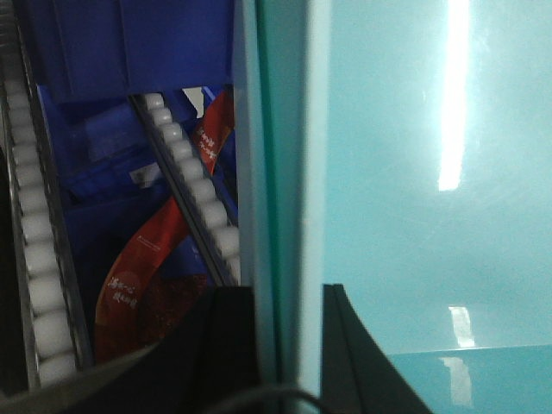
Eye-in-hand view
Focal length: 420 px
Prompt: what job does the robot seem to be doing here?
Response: looks like handling a plastic bin by its edge

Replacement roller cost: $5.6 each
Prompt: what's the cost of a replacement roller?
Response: $5.6 each

Prompt: which one closer to camera, the spot at (547,38) or the spot at (22,328)?
Response: spot at (547,38)

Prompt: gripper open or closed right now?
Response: The dark fingers sit on either side of a thin wall, so it's not fully closed, but I can't tell if it's clamped.

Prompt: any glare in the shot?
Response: yes, bright reflections on the right side

